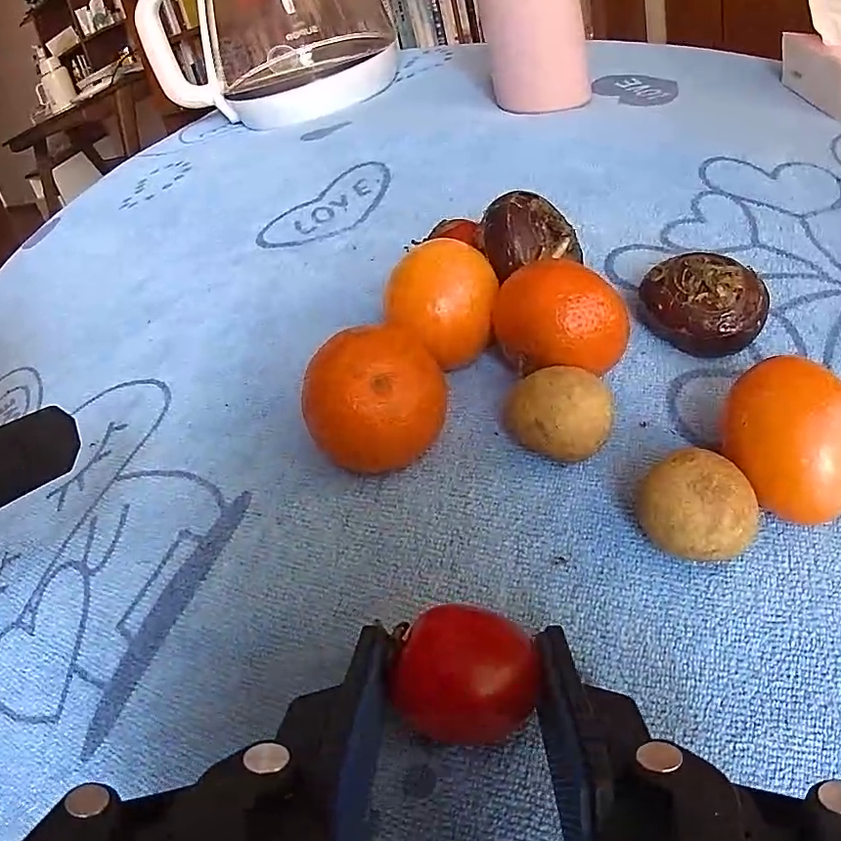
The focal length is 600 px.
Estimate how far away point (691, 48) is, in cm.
37.8
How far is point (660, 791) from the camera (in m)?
0.069
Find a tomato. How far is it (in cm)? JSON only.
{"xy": [466, 674], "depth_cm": 10.3}
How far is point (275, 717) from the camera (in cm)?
12.4
